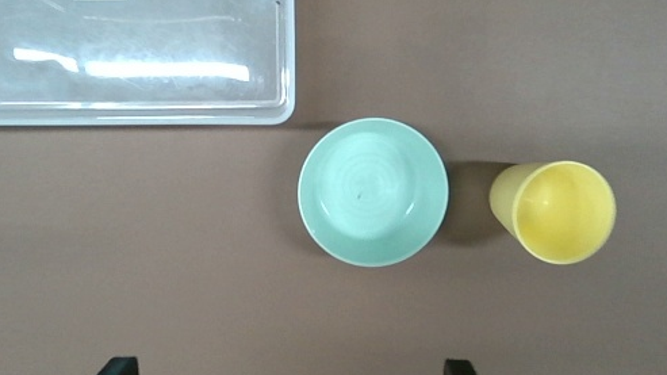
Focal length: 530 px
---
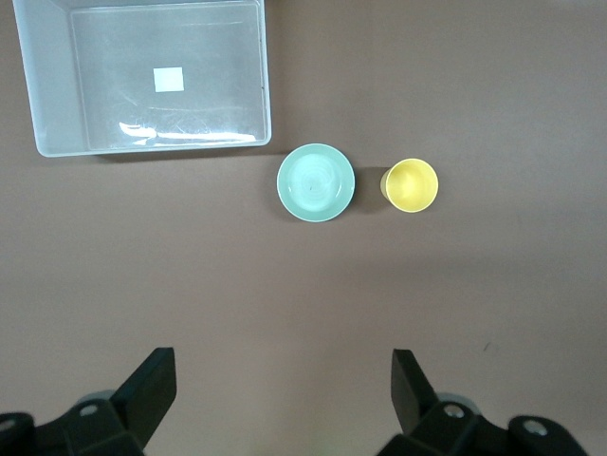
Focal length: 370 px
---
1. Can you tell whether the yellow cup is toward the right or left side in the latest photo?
right
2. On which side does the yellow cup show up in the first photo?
right
